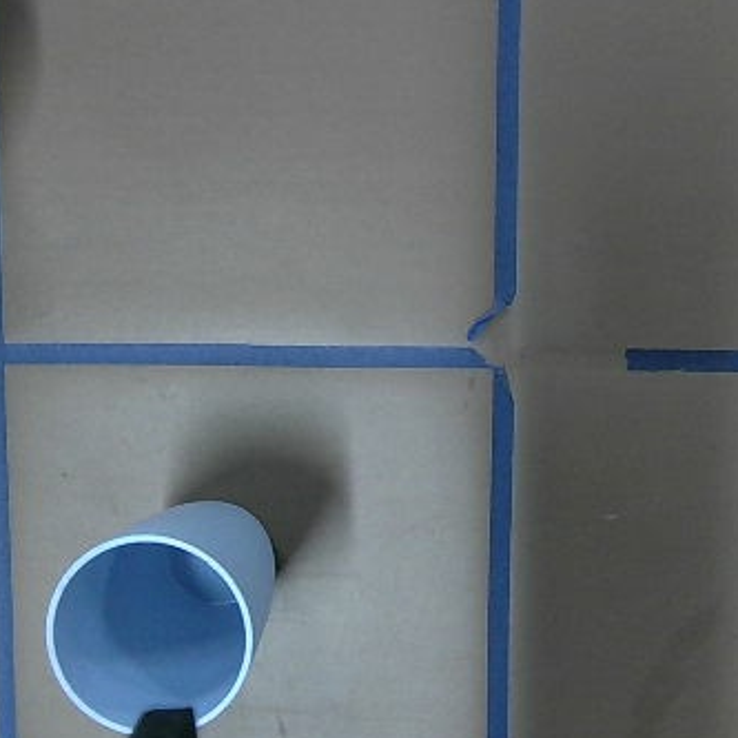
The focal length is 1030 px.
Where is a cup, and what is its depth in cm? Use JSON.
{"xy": [158, 610], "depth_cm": 46.7}
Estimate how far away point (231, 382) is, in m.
0.481
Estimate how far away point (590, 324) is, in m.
0.472
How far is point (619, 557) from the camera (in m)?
0.482
